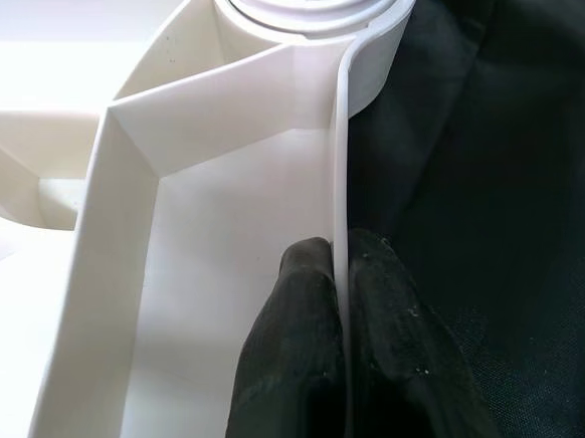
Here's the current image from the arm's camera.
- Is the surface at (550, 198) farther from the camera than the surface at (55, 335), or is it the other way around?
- the surface at (550, 198)
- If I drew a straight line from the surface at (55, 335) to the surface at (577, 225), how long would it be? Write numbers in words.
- fifteen centimetres
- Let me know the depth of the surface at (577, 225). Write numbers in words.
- thirteen centimetres
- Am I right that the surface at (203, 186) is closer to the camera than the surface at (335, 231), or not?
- no
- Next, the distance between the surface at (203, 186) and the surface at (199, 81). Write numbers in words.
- four centimetres
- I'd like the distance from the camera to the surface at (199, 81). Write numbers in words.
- twelve centimetres
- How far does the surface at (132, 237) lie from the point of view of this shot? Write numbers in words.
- thirteen centimetres
